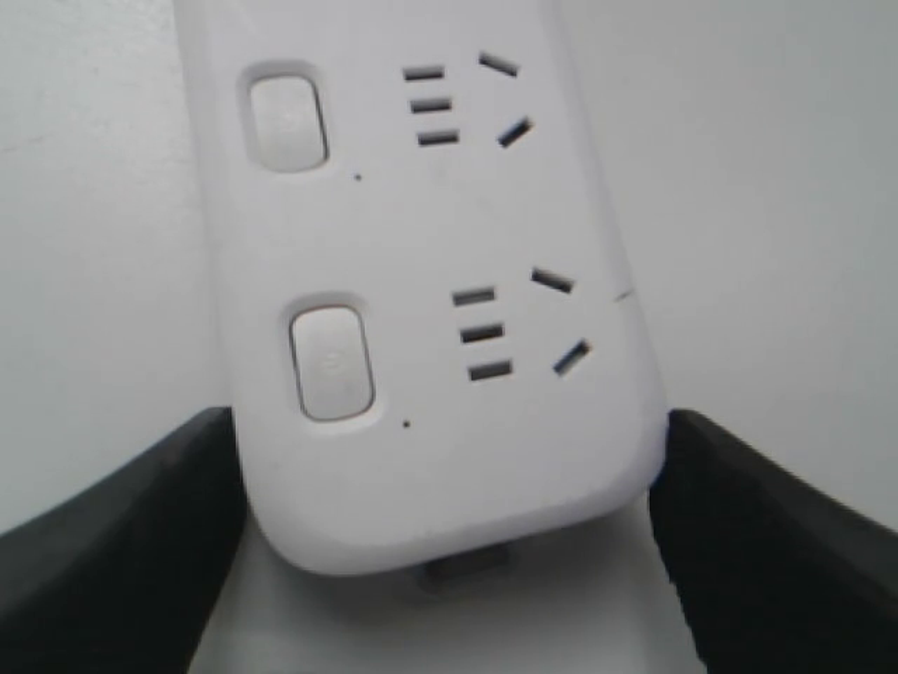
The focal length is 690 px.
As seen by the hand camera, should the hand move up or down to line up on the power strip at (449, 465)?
Up.
